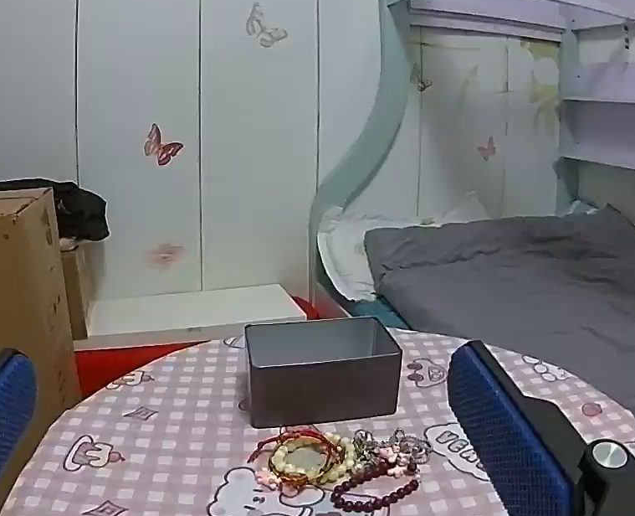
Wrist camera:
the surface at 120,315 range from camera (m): 1.47
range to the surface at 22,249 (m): 0.83
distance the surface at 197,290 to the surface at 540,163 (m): 1.46
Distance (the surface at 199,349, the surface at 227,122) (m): 1.13
